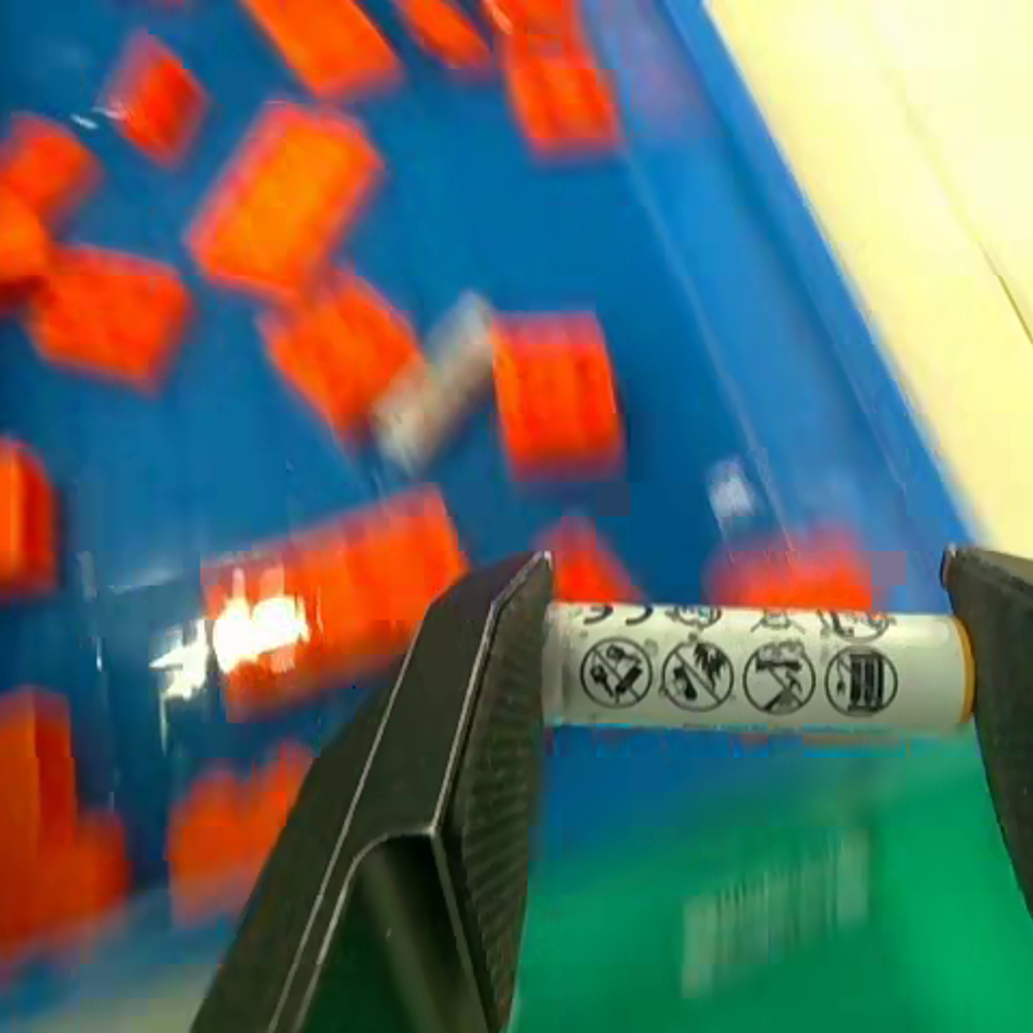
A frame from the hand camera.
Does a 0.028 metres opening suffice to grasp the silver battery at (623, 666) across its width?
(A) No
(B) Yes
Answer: B
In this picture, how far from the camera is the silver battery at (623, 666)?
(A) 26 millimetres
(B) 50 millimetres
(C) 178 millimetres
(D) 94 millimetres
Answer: D
